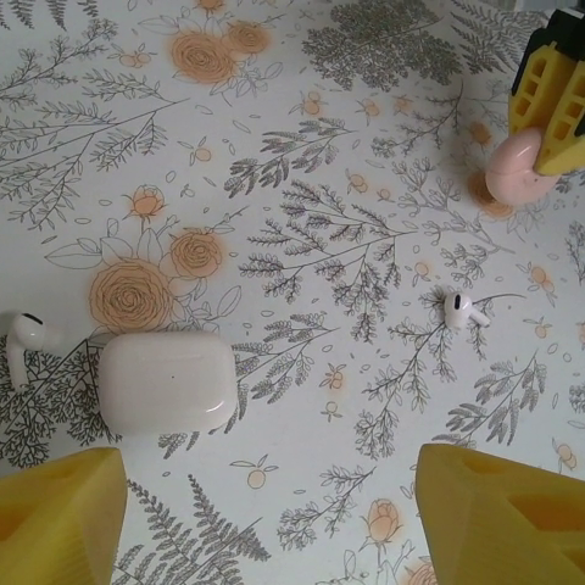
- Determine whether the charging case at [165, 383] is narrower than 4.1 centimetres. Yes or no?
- No
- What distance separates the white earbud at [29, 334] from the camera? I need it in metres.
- 0.199 metres
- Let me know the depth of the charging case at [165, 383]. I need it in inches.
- 7.9 inches
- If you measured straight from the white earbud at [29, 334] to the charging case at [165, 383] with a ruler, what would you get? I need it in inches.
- 2.4 inches
